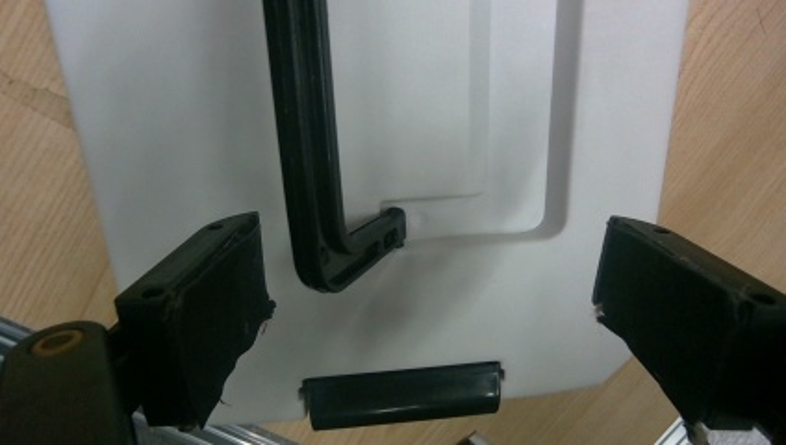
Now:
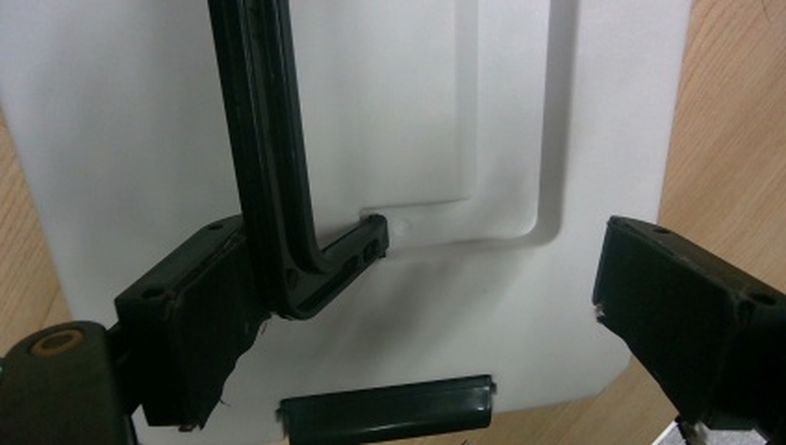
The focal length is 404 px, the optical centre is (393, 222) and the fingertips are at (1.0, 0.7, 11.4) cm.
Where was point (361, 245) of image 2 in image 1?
[382, 232]
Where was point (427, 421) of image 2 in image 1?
[439, 405]
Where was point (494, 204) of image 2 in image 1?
[503, 201]
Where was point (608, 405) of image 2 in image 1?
[615, 399]
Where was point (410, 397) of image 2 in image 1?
[424, 381]
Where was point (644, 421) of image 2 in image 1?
[649, 418]
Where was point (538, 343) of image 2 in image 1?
[544, 333]
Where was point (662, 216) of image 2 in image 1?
[664, 216]
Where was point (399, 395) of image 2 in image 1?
[414, 378]
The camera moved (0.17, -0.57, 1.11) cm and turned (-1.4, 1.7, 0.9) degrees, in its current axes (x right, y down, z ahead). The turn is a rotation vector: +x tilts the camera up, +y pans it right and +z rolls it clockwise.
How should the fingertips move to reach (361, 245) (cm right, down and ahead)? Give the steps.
In image 1: (382, 232)
Lens distortion: small
With the camera's turn undone = (382, 232) rotated by (1.4, -1.7, -0.9) degrees = (370, 222)
Shift in y = 222 - 245 = -23 px
Pixels from centre = 222 - 222 = 0 px
Depth = (focal length * move down - pixels from centre * move ahead) / shift = (404 * (-0.57) - 0 * 1.11) / (-23) = (-230.28 - 0) / (-23) = -230.28 / (-23) = 10.0 cm
Right of the camera = (x - centre x) * depth / focal length = (361 - 393) * 10.0 / 404 = -0.8 cm
Down from the camera = (y - centre y) * depth / focal length = (245 - 222) * 10.0 / 404 = 0.6 cm
Offset = (right, down, depth) - fingertips = (-0.8, 0.6, 10.0) - (1.0, 0.7, 11.4) = (-1.8, -0.1, -1.4) cm
Would closing now pinch that exact spot? yes
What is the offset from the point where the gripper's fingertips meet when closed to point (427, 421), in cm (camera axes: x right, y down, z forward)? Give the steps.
In image 1: (439, 405)
Lens distortion: small
With the camera's turn undone = (439, 405) rotated by (1.4, -1.7, -0.9) degrees = (429, 392)
Shift in y = 392 - 421 = -29 px
Pixels from centre = 392 - 222 = 170 px
Depth = (focal length * move down - pixels from centre * move ahead) / shift = (404 * (-0.57) - 170 * 1.11) / (-29) = (-230.28 - 188.7) / (-29) = -418.98 / (-29) = 14.4 cm
Right of the camera = (x - centre x) * depth / focal length = (427 - 393) * 14.4 / 404 = 1.2 cm
Down from the camera = (y - centre y) * depth / focal length = (421 - 222) * 14.4 / 404 = 7.1 cm
Offset = (right, down, depth) - fingertips = (1.2, 7.1, 14.4) - (1.0, 0.7, 11.4) = (0.2, 6.4, 3.0) cm
Would closing now pinch that exact spot? no
